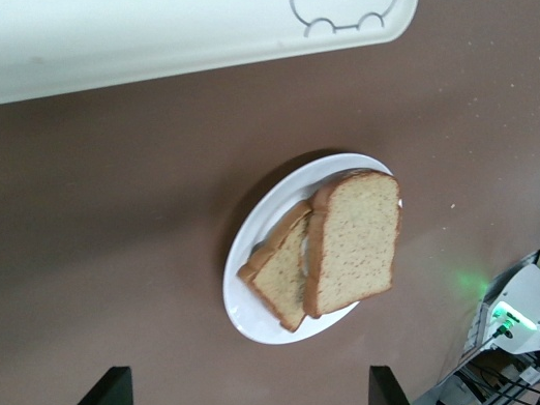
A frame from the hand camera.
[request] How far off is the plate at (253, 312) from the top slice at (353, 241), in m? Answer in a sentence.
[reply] Going straight from the top slice at (353, 241) to the plate at (253, 312) covers 0.124 metres.
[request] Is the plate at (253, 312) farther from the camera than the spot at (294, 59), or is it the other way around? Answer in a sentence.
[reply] From the camera's viewpoint, the farther of the plate at (253, 312) and the spot at (294, 59) is the plate at (253, 312).
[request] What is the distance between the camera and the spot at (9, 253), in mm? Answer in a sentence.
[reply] Along the camera's viewing axis, the spot at (9, 253) is 280 millimetres out.
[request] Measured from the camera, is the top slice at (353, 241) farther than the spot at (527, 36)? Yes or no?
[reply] No
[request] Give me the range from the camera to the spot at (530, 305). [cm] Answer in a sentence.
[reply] In camera coordinates, the spot at (530, 305) has a depth of 74.9 centimetres.
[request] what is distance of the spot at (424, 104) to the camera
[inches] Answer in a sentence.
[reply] The range from the camera to the spot at (424, 104) is 17.5 inches.
